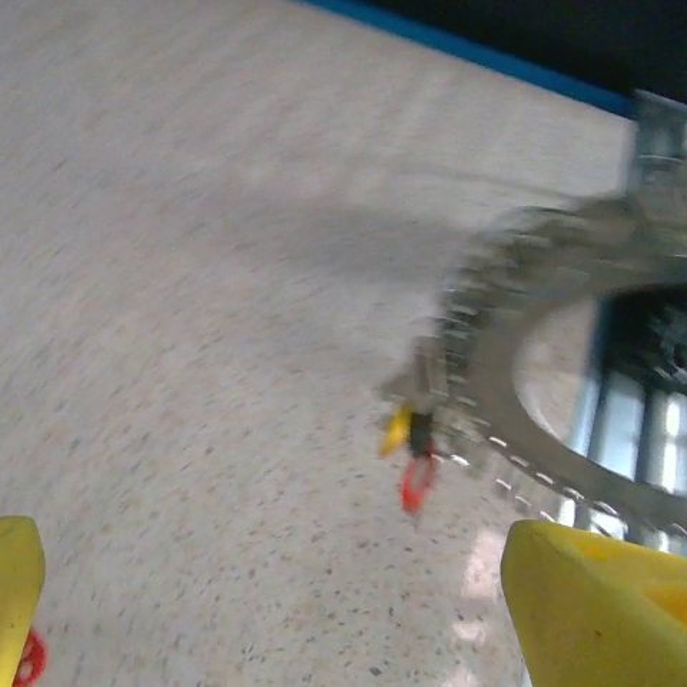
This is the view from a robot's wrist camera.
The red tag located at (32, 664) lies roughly 21.6cm from the fingertips.
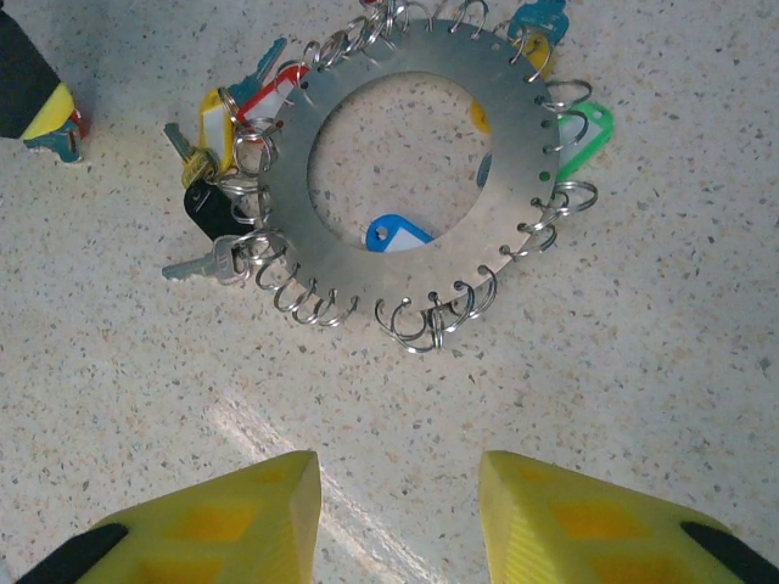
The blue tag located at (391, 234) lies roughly 13.1cm from the fingertips.
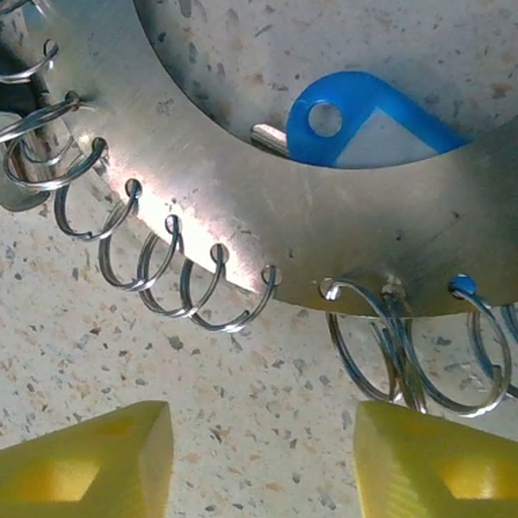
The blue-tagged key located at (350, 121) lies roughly 5.5cm from the fingertips.
